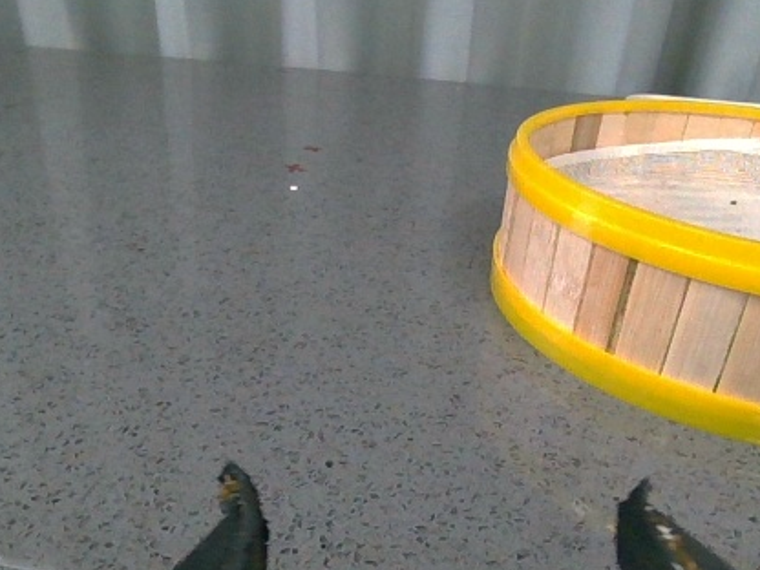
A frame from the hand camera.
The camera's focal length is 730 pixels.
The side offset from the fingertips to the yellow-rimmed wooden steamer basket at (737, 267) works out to 10.2 cm to the right.
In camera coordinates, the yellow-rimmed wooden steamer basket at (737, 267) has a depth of 21.7 cm.
